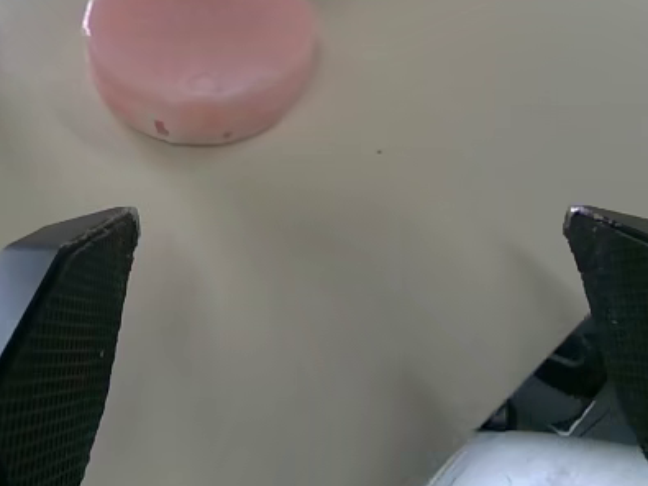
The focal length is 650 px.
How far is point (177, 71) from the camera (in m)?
0.146
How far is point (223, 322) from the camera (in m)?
0.124
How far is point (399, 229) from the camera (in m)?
0.141
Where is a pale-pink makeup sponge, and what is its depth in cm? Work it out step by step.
Position in the image: (202, 38)
Edge pixels: (87, 47), (314, 47)
Apparent span = 314 - 87 = 227 px
Physical span: about 5.3 cm
Distance = focal length * physical span / apparent span = 650 * 5.3 / 227 = 15.2 cm
